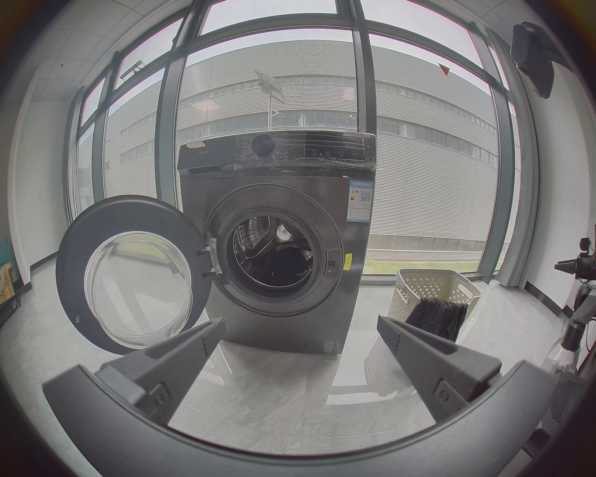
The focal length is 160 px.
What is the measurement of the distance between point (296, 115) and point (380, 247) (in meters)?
1.084

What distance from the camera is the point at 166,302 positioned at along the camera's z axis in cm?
32.6

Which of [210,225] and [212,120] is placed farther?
[212,120]

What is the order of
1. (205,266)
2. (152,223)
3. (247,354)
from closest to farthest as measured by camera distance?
(152,223)
(205,266)
(247,354)

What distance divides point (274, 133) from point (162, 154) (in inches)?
46.81

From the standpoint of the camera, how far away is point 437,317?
1.331 ft

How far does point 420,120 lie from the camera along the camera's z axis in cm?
77.9

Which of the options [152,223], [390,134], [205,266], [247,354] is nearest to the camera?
[152,223]

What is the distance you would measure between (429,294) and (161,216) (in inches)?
45.60

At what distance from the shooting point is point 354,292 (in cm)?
49.7

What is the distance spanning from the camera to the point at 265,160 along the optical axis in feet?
1.276

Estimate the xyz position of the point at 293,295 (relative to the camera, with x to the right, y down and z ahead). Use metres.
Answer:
(-0.011, 0.192, 0.527)

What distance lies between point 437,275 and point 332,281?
0.633 m

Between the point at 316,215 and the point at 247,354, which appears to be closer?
the point at 316,215

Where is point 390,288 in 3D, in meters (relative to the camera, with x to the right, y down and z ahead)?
(0.720, 0.384, 1.101)

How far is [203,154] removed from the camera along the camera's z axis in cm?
40.0

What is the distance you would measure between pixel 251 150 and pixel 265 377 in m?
0.802

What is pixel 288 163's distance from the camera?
388 millimetres

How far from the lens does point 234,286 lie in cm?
54.4

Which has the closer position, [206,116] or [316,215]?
[316,215]

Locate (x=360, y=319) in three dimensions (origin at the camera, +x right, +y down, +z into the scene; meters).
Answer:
(0.362, 0.465, 0.830)

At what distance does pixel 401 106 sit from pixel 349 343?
57.66 inches

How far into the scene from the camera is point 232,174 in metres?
0.414
